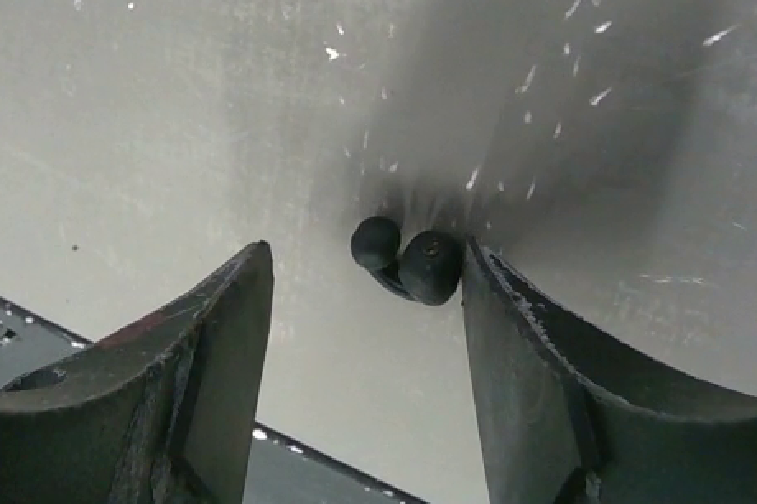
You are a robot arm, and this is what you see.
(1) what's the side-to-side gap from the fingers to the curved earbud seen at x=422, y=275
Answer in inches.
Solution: 0.5 in right
